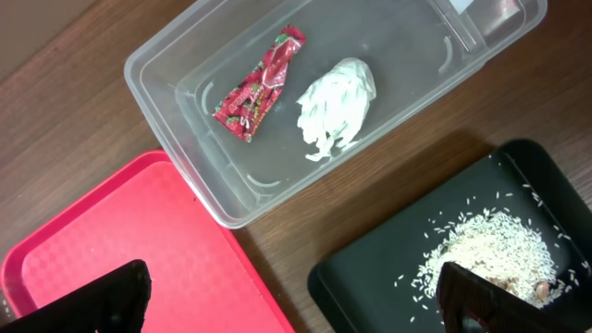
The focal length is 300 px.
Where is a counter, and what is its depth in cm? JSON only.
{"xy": [277, 235], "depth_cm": 35.6}
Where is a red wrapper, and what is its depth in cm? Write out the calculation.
Position in the image: (259, 83)
Opposite edges: (228, 130), (305, 39)
Apparent size = √((305 − 228)² + (130 − 39)²) = 119 px
Real size ≈ 13.5 cm
Distance from the camera = focal length × real size / apparent size = 300 × 13.5 / 119 = 34.0 cm
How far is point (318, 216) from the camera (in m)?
0.351
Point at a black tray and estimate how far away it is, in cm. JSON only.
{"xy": [371, 277], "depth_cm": 33.9}
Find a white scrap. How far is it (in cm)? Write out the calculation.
Position in the image: (338, 102)
Opposite edges: (306, 142), (369, 68)
Apparent size = √((369 − 306)² + (142 − 68)²) = 97 px
Real size ≈ 10.3 cm
Distance from the camera = focal length × real size / apparent size = 300 × 10.3 / 97 = 31.9 cm
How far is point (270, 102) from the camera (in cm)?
34.3
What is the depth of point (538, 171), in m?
0.304
